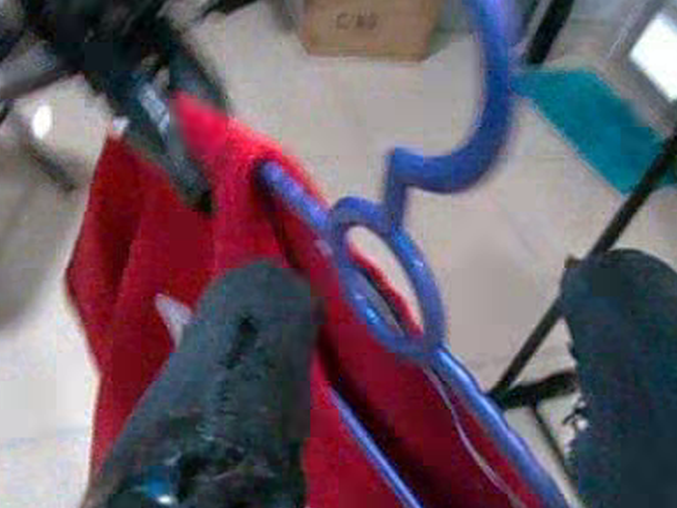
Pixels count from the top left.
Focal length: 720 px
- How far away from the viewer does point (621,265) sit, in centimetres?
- It's roughly 8.9 cm from the lens.
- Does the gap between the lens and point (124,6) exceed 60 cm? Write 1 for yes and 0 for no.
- 0
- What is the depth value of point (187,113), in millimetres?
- Around 242 mm.
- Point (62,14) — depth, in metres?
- Close to 0.250 m.
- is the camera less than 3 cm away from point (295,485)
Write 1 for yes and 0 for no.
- 0
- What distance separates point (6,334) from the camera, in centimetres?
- Point (6,334) sits about 105.0 cm away.
